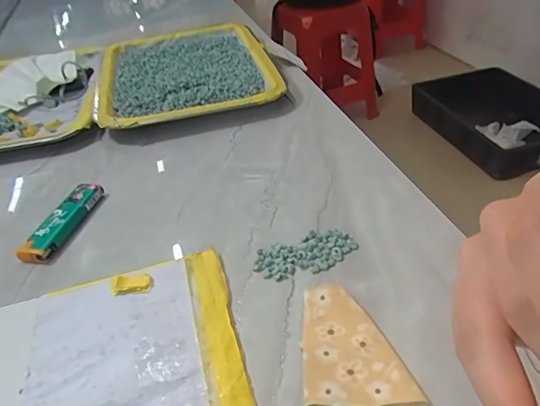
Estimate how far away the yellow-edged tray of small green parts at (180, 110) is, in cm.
52.9
